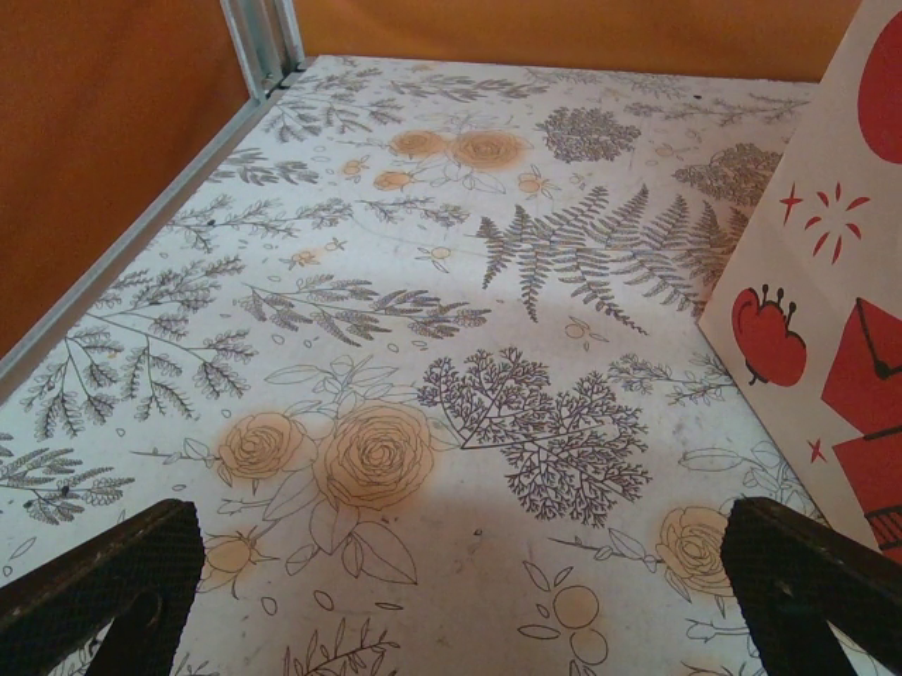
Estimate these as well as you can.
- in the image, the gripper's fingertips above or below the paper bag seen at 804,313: below
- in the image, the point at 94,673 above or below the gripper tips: below
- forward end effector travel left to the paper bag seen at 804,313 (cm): 7
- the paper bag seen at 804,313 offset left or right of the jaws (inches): right by 4
